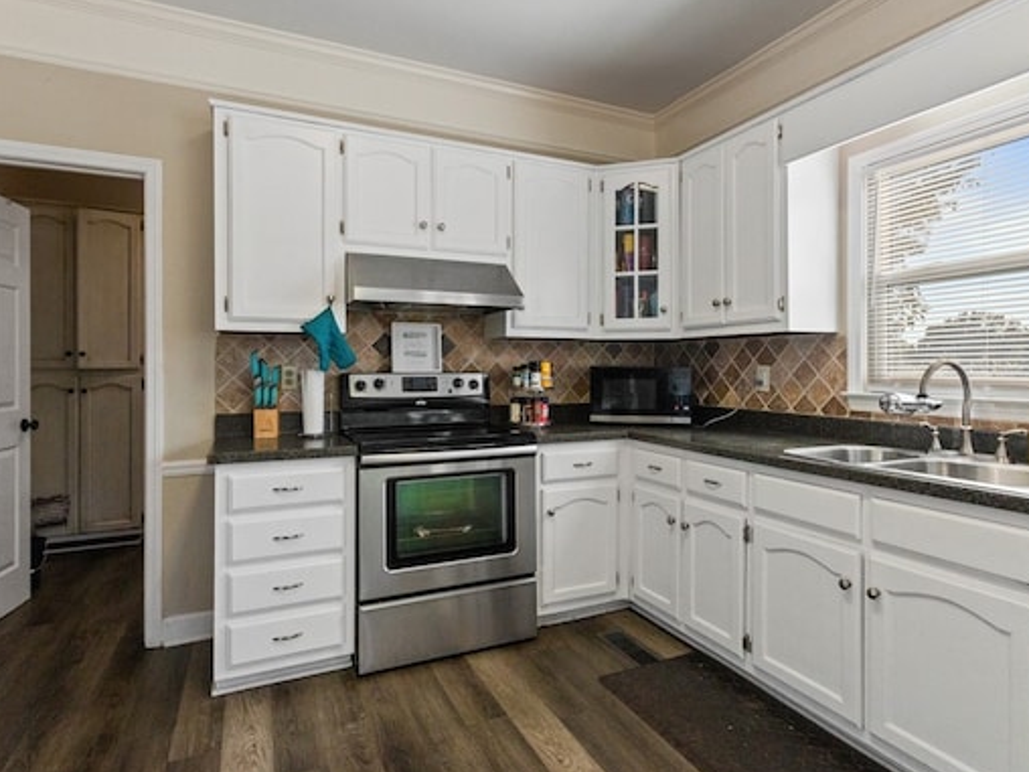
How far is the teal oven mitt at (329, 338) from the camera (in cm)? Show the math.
Endpoints: (317, 314), (345, 371)
Real size ≈ 27.3 cm
Size in the image = √((345 - 317)² + (371 - 314)²) = 64 px
Focal length ≈ 610 px
Depth = focal length · real size / size in the image = 610 · 27.3 / 64 = 260.2 cm
